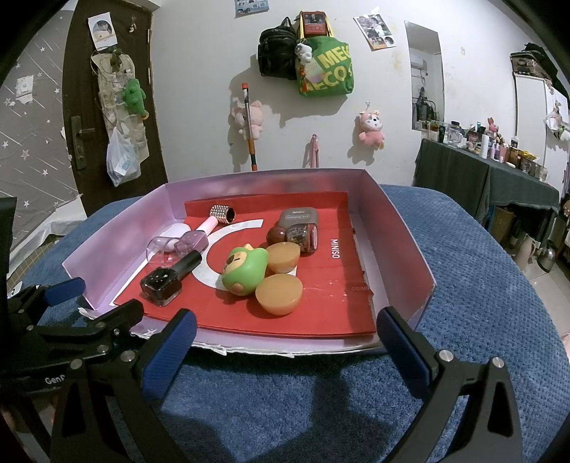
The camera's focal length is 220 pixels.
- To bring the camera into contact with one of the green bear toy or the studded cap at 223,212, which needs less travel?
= the green bear toy
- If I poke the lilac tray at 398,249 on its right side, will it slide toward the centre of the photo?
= yes
